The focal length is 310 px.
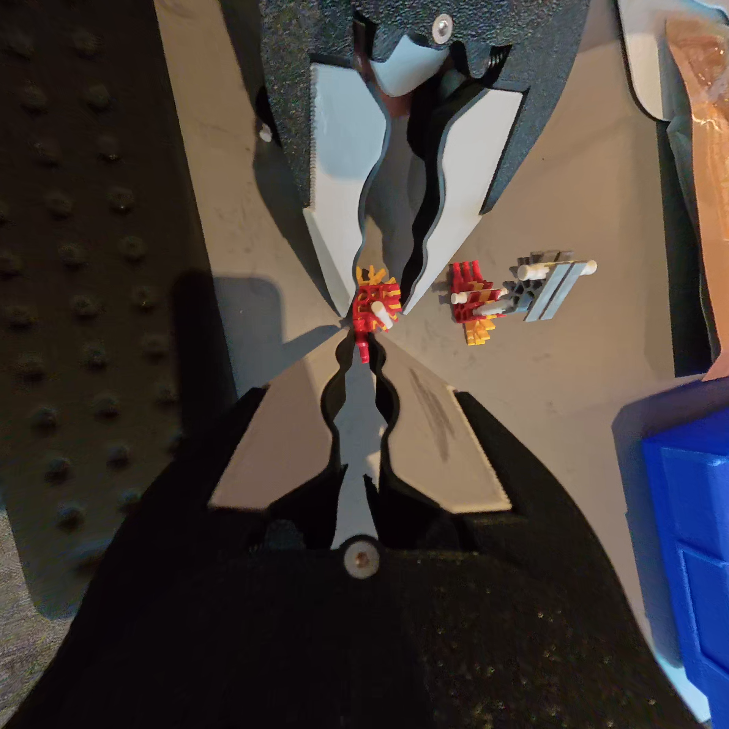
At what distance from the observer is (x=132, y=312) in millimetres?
135

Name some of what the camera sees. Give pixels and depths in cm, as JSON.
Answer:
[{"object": "blue bin", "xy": [690, 552], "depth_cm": 18.3}]

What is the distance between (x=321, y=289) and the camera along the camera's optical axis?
0.568 feet

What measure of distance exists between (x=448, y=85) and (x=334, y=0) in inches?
2.00

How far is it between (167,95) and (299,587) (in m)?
0.21

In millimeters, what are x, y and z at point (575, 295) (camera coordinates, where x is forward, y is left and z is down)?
(208, -143, -47)

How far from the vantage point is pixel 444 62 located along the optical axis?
0.11m

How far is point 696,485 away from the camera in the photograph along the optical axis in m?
0.17

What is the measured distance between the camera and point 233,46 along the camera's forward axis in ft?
0.53

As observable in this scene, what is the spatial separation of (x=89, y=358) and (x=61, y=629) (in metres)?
1.12

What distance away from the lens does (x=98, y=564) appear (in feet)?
0.45

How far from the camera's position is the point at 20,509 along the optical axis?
0.13 m

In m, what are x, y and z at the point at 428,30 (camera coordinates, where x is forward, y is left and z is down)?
(0.084, -0.018, -0.092)

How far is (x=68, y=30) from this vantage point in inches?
5.05

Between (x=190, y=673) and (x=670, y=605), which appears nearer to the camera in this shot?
(x=190, y=673)

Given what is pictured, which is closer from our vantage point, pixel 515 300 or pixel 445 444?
pixel 445 444

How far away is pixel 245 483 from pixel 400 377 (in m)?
0.06

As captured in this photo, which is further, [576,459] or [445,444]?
[576,459]
